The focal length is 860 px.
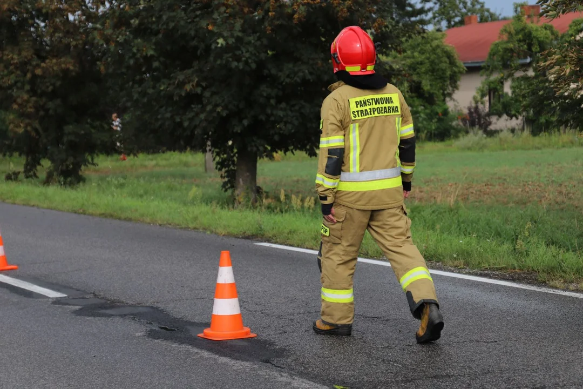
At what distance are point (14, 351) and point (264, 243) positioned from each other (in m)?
5.28

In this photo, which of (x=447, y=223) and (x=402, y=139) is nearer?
(x=402, y=139)

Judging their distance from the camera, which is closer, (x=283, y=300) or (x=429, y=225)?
(x=283, y=300)

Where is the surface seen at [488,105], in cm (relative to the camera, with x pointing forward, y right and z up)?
(4547, 1038, 470)

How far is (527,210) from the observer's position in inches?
507

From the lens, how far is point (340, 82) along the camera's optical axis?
5.86 m

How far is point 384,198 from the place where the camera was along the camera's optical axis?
572 cm

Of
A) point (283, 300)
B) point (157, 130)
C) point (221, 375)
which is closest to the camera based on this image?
point (221, 375)

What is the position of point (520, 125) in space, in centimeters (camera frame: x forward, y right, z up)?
(4231, 1119, 337)

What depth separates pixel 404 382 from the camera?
478cm

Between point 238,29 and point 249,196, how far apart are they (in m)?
3.45

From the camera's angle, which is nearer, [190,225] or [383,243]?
[383,243]

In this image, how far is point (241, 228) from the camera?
11734 mm

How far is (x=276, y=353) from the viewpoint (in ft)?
17.9

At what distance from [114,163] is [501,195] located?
73.3ft

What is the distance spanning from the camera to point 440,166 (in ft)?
87.8

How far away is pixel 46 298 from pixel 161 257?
2.33 meters

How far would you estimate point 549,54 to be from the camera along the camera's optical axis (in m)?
9.15

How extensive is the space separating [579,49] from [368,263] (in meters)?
3.17

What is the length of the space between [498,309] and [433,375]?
1894mm

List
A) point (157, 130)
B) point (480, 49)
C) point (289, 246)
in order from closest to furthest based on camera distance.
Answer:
point (289, 246)
point (157, 130)
point (480, 49)

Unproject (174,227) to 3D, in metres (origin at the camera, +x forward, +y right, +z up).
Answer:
(12.67, -1.71, -0.49)

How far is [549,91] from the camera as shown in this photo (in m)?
9.98
